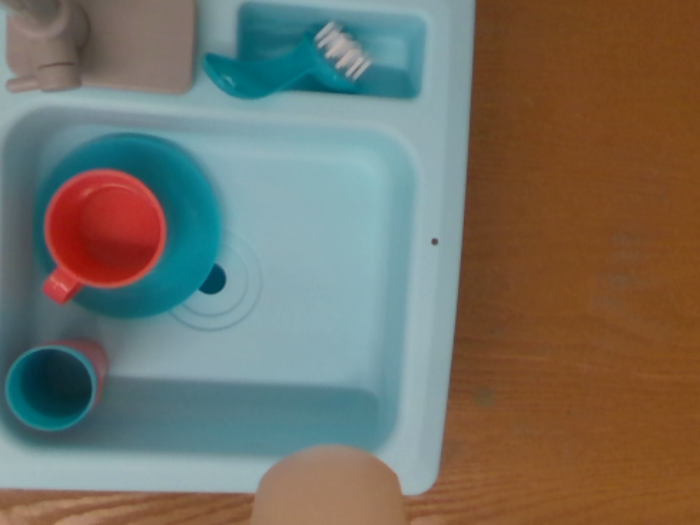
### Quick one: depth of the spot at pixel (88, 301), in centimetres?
47.0

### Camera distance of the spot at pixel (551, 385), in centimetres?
55.4

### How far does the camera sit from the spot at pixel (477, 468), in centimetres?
55.6

